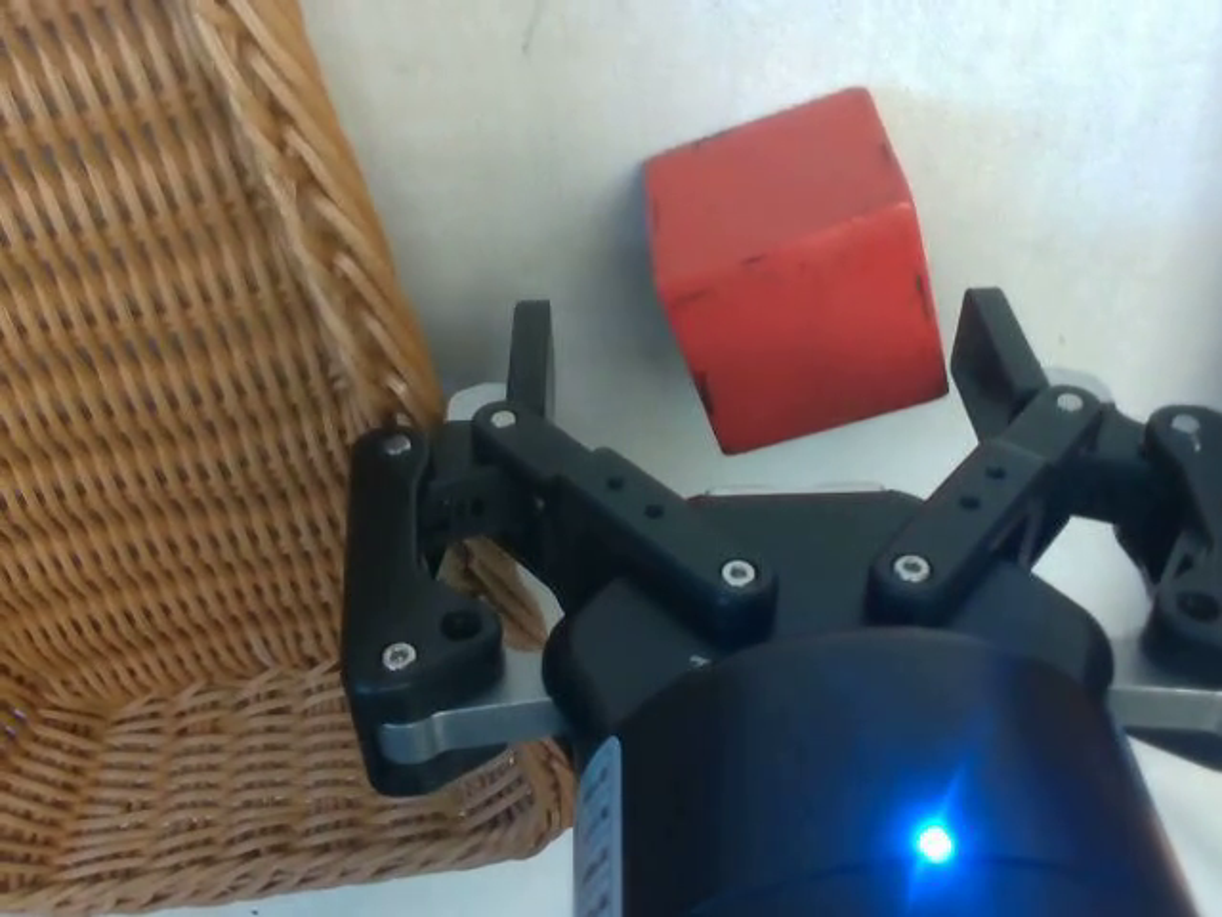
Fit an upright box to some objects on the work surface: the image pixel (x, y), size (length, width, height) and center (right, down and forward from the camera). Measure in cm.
1. red cube: [791, 270]; [4.6, 4.6, 4.9]; [3.6, -3.9, 23.8] cm

